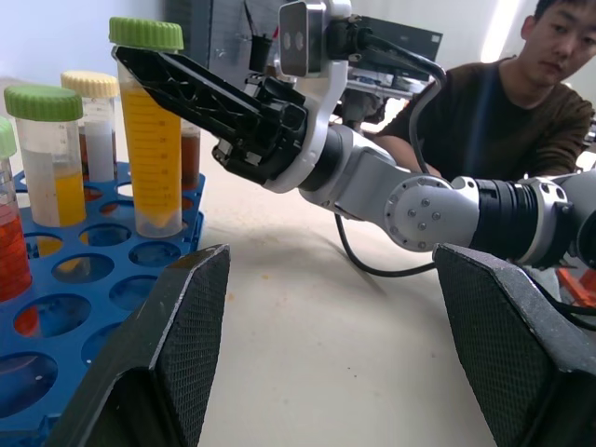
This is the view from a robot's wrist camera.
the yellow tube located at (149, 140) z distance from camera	20 cm
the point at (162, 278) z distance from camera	8 cm
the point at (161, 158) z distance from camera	21 cm
